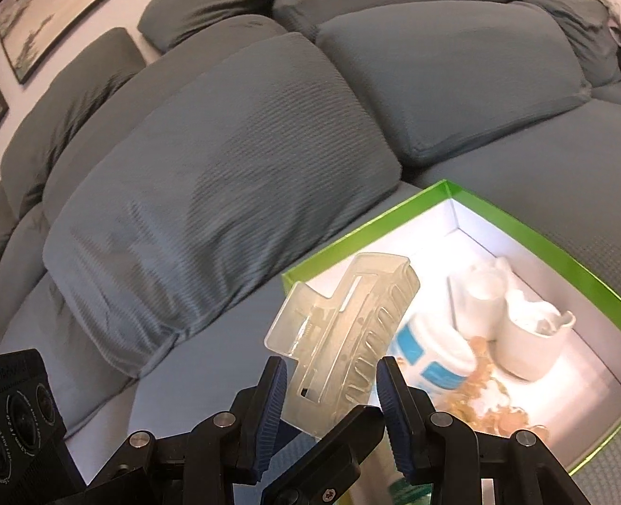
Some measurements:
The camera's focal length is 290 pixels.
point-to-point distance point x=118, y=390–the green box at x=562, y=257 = 76.8 cm
